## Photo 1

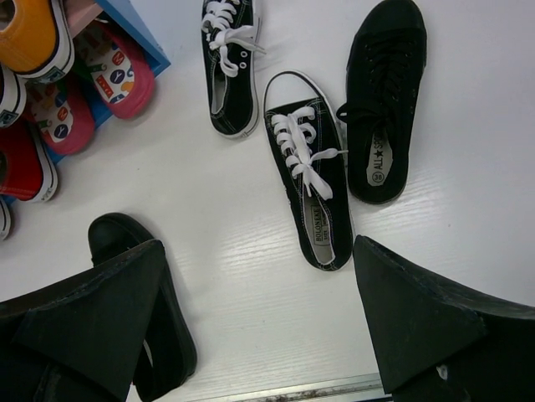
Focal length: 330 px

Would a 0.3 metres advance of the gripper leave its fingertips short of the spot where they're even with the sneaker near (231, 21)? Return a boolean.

true

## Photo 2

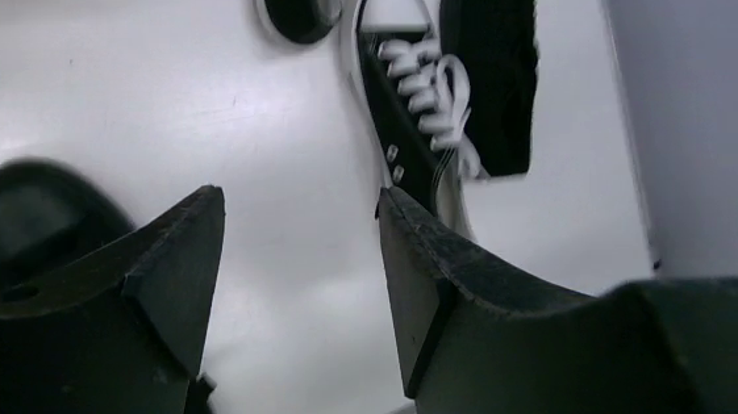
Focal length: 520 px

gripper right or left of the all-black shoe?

left

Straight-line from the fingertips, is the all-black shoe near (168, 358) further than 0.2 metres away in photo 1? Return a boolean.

true

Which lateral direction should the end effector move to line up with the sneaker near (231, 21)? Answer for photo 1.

left

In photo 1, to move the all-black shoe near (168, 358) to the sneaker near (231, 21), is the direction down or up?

up

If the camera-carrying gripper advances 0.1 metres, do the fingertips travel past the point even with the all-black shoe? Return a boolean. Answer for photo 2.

false

